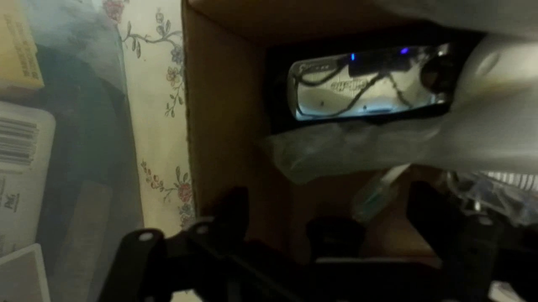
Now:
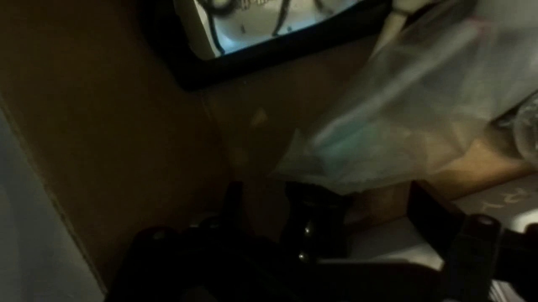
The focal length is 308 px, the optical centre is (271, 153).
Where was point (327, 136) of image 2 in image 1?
moved
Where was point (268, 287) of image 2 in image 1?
on the gripper
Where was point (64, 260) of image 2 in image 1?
hidden
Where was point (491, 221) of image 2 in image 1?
on the gripper
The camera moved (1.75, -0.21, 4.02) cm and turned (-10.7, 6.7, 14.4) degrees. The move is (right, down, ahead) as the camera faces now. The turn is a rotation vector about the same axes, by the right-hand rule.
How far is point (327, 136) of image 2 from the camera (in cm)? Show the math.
In image 1: it moved, so can't triangulate
Depth ~ 11.8 cm
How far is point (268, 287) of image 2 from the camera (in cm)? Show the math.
In image 1: it moves with the camera, so can't triangulate
Depth ~ 8.2 cm
